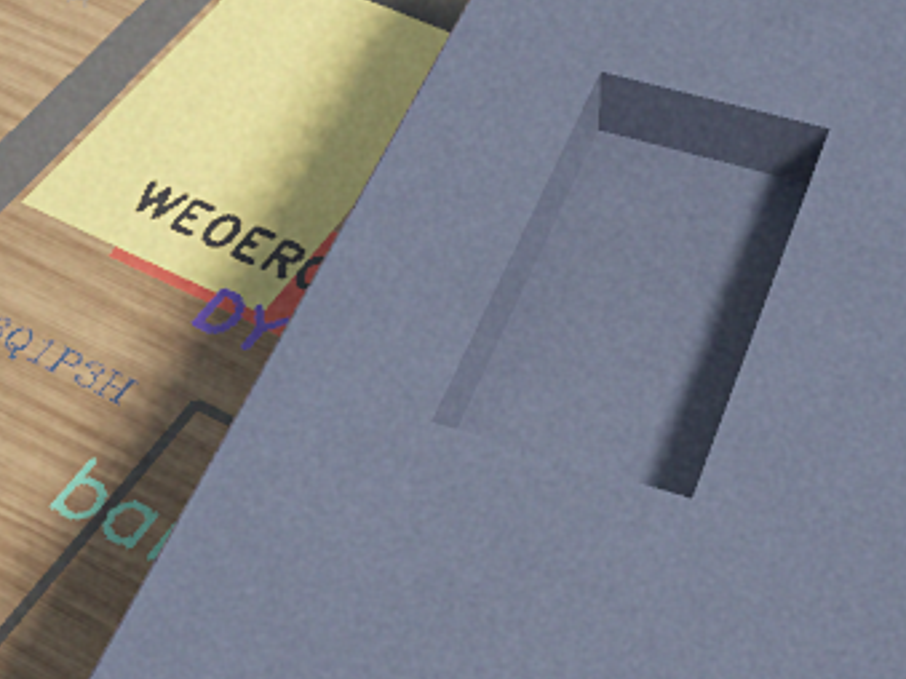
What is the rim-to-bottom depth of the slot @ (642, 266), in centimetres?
~1.0 centimetres

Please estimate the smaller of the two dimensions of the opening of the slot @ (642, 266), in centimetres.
~3.0 centimetres

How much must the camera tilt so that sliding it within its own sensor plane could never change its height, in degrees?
~39 deg

